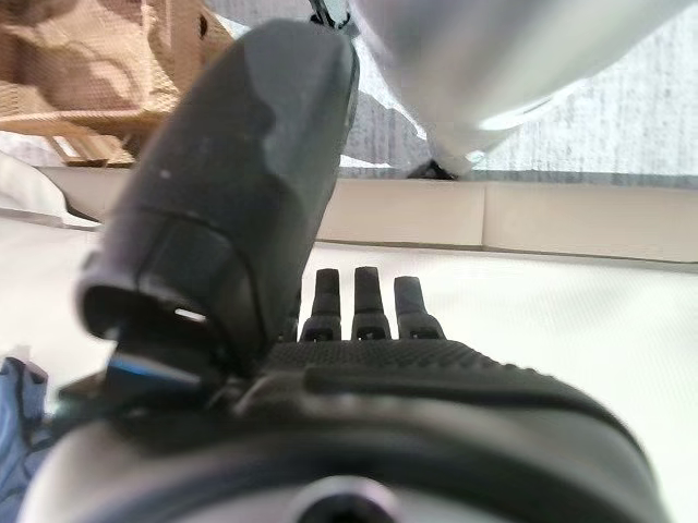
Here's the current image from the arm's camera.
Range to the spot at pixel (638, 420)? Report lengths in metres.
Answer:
About 0.174 metres from the camera.
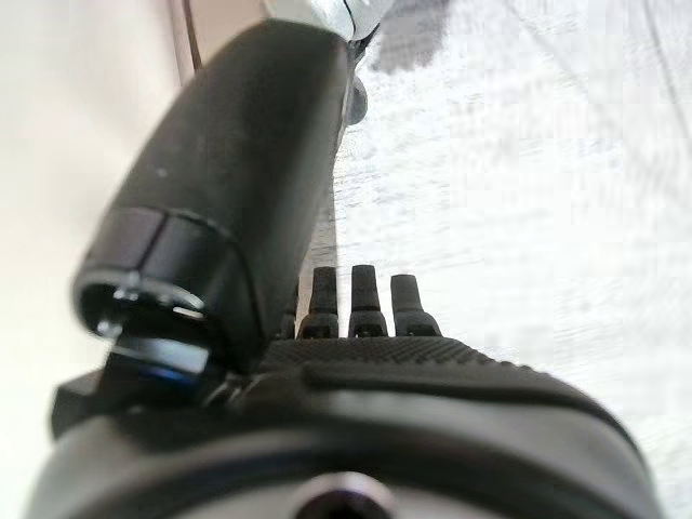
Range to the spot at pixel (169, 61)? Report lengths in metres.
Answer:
About 0.254 metres from the camera.
